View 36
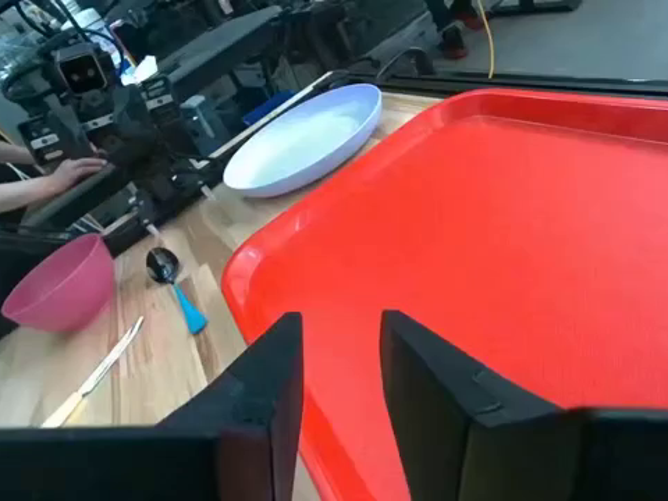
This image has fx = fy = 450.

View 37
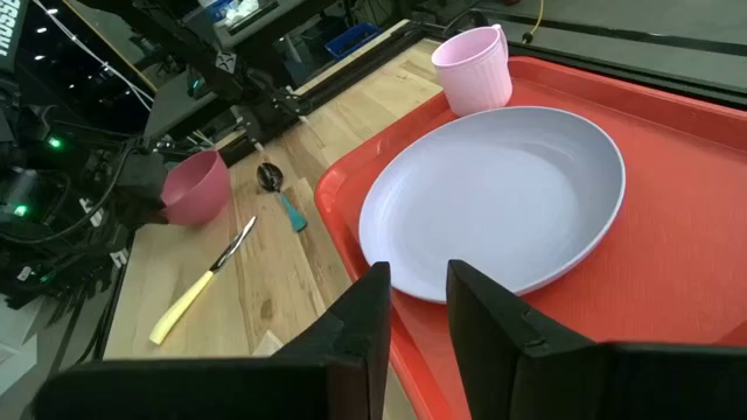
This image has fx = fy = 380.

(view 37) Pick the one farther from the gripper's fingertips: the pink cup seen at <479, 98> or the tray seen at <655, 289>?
pink cup

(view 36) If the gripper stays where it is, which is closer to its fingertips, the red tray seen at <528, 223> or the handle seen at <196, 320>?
red tray

